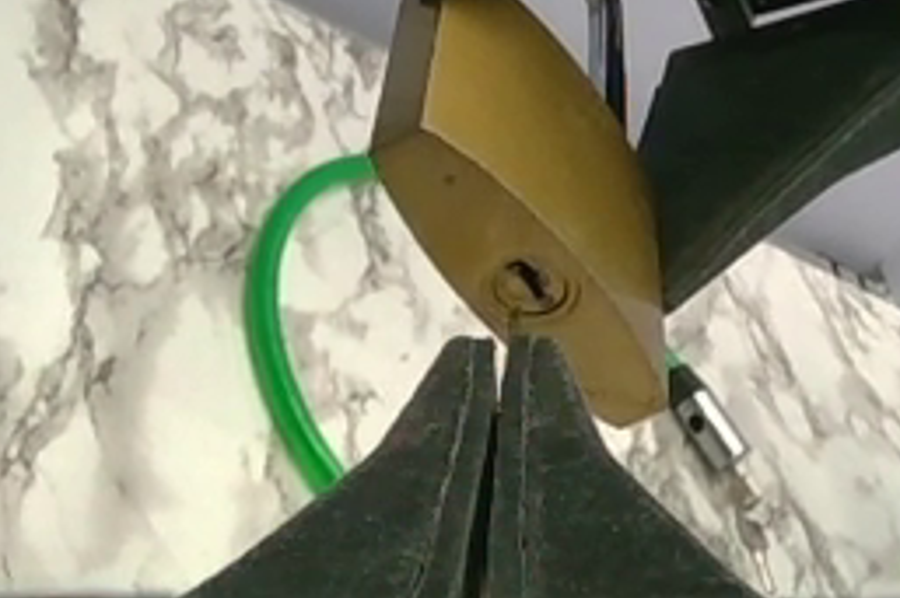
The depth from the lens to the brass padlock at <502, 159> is 6.7 inches.
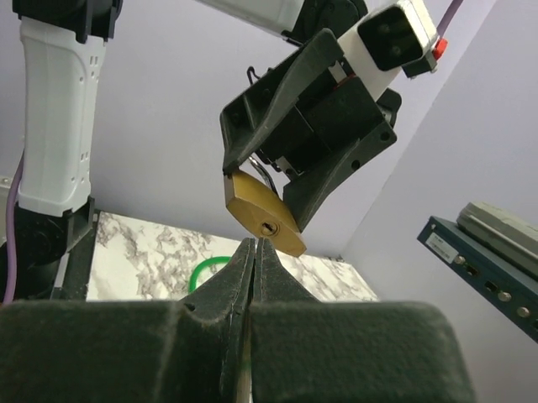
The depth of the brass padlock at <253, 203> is 7.1 inches.
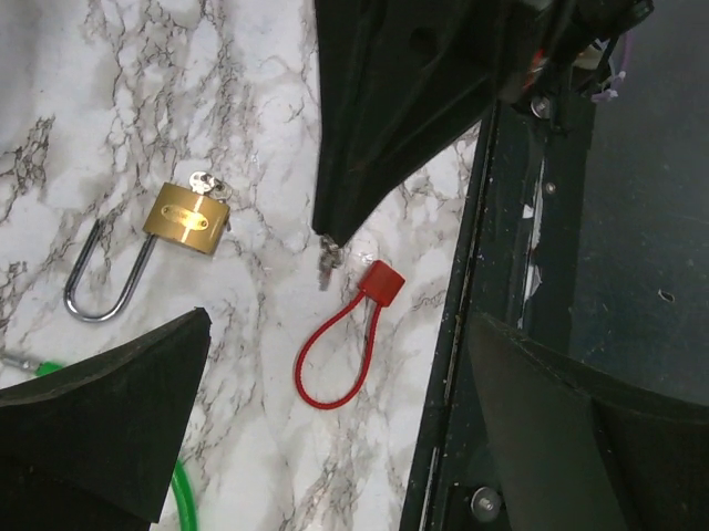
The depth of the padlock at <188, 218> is 13.9 inches.
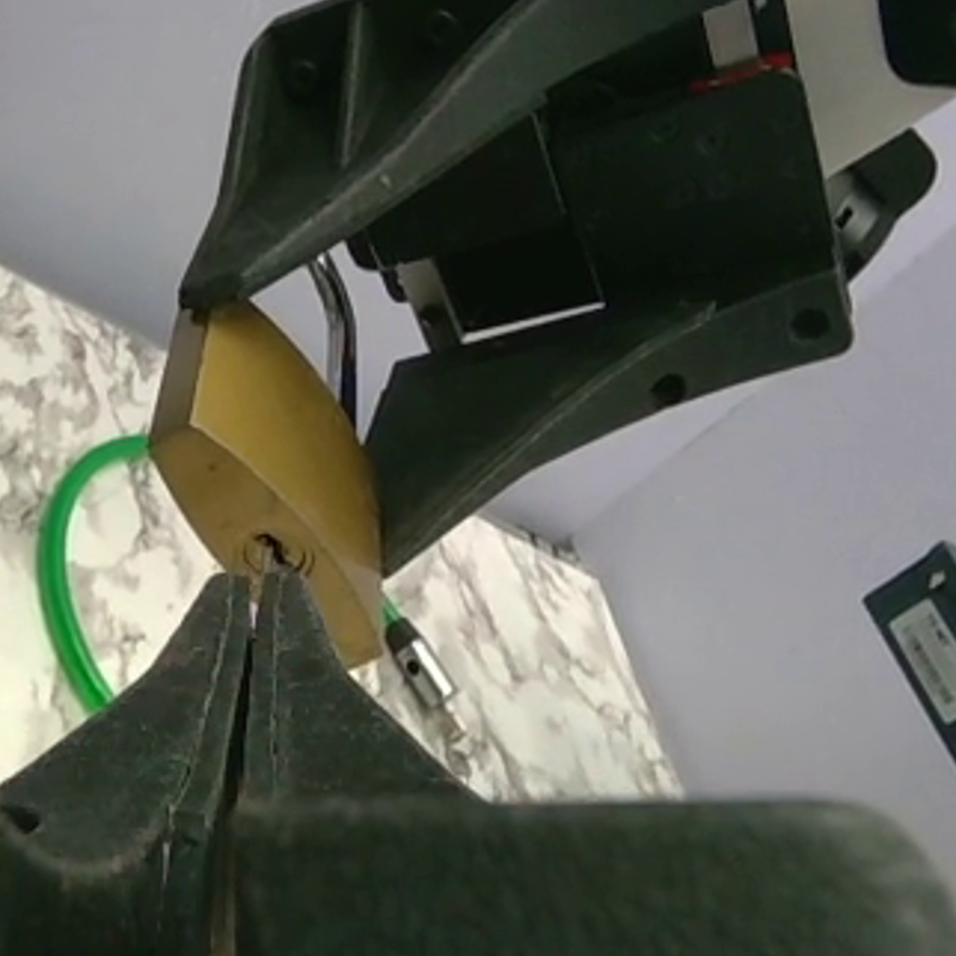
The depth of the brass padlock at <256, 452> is 7.0 inches.
